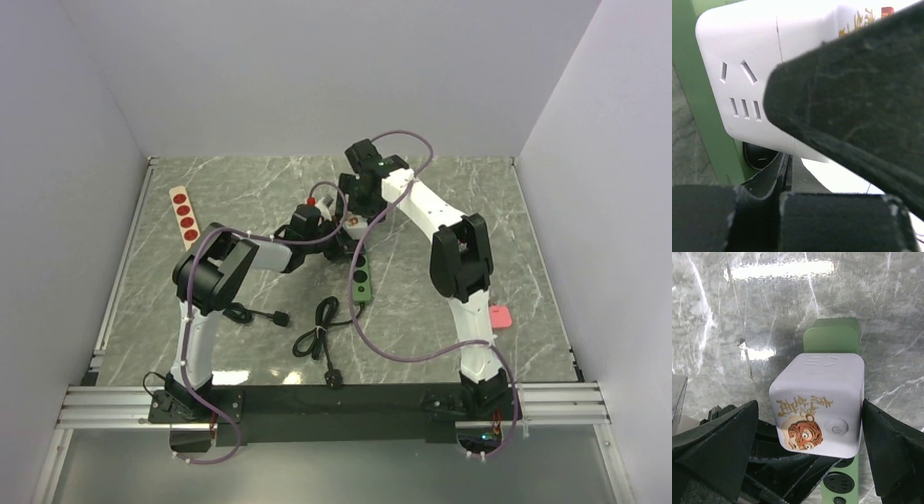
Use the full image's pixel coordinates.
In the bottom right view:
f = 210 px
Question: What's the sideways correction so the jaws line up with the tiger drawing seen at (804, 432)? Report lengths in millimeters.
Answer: Left 2 millimeters.

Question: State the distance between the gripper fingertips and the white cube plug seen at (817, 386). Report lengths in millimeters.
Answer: ~29 millimeters.

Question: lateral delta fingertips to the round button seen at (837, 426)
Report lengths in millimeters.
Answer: Right 19 millimeters.

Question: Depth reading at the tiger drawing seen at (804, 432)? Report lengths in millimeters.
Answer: ~138 millimeters.

